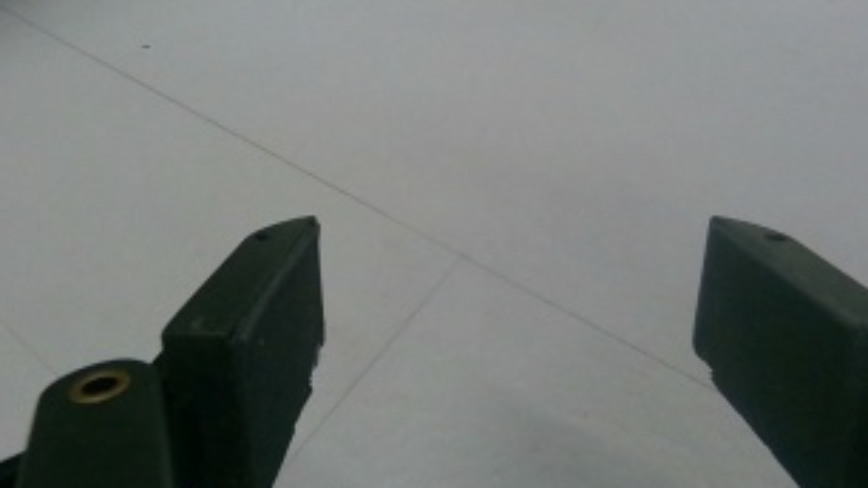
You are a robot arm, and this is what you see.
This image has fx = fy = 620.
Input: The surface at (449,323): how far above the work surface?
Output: 0.0 centimeters
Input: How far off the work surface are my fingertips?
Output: 5.2 centimeters
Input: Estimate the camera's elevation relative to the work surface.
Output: 14.7 centimeters
